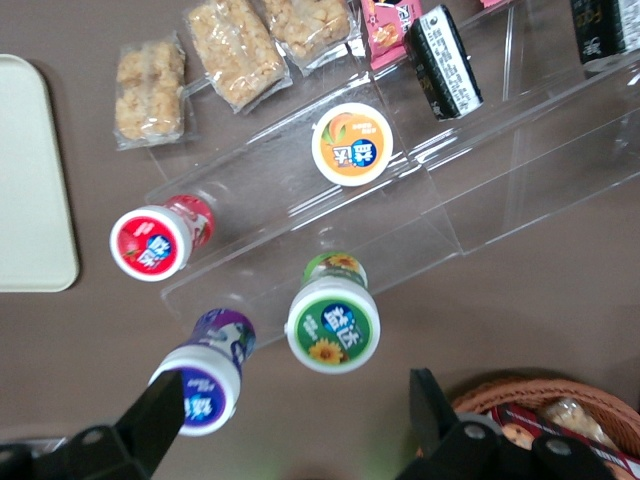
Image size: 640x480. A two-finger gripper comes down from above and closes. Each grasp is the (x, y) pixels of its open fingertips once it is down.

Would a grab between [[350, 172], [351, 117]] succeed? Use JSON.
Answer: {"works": false, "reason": "too_narrow"}

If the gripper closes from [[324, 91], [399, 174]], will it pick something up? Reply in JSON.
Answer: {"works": true}

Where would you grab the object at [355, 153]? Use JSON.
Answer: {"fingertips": [[350, 92], [351, 195]]}

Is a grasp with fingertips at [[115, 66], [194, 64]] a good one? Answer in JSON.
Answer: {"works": true}

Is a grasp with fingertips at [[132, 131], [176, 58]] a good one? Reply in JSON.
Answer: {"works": false, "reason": "too_narrow"}

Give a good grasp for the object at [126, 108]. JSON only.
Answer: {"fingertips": [[112, 96], [195, 94]]}

